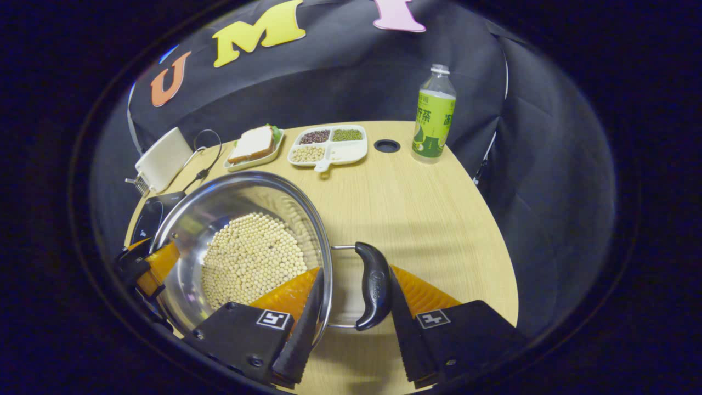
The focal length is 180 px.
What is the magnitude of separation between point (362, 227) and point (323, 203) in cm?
7.9

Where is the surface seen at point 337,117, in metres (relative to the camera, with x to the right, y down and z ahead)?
(-0.051, -0.333, 0.548)

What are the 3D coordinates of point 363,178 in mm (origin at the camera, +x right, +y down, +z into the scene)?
(20, -44, 296)

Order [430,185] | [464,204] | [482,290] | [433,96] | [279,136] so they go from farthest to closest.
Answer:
[279,136]
[430,185]
[464,204]
[433,96]
[482,290]

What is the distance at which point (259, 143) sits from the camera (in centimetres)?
34.9

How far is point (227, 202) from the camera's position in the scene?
20.4cm

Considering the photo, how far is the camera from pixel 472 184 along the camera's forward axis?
0.262 metres

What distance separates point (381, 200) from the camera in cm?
25.9

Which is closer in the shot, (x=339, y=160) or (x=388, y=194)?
(x=388, y=194)

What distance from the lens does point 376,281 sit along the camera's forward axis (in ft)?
0.363

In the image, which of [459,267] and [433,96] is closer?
[459,267]

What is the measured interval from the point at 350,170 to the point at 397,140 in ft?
0.524

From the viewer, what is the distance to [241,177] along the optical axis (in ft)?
0.629

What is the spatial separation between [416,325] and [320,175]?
29.4cm

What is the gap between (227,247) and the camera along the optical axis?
19.3cm

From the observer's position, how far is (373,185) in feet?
0.924

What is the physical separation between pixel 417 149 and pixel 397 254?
21.9cm
